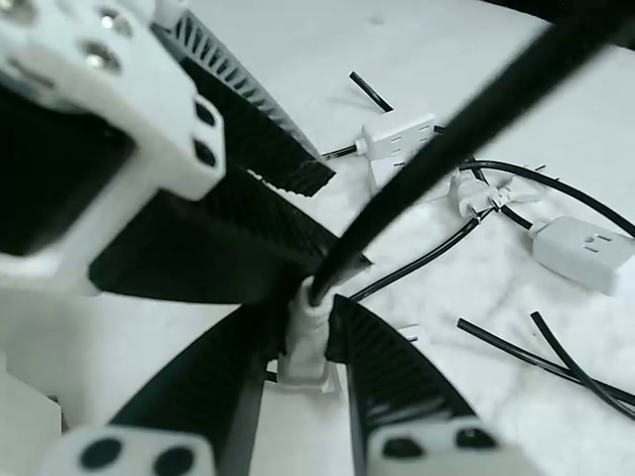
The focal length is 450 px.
* **distance between the spot at pixel (514, 156) and the white plug at (306, 349):** 25.5 cm.
* **distance between the spot at pixel (420, 220) and the spot at pixel (431, 420):** 21.5 cm.
* **distance between the spot at pixel (470, 358) and the spot at pixel (273, 206):** 17.6 cm.
* **distance between the spot at pixel (386, 238) and the spot at pixel (373, 229):** 20.7 cm.
* **camera range to the white plug at (306, 349):** 12.2 cm.
* **the spot at pixel (373, 229) depth (from camera):** 7.5 cm.
* **depth of the spot at pixel (420, 220):** 28.8 cm.
